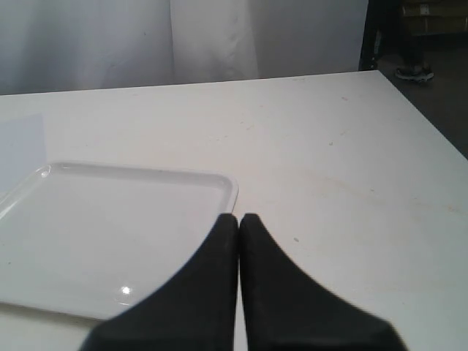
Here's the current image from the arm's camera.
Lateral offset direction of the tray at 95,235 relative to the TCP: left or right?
left
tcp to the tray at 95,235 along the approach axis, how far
0.219 m
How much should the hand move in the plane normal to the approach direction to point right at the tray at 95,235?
left: 0.139 m; down: 0.127 m
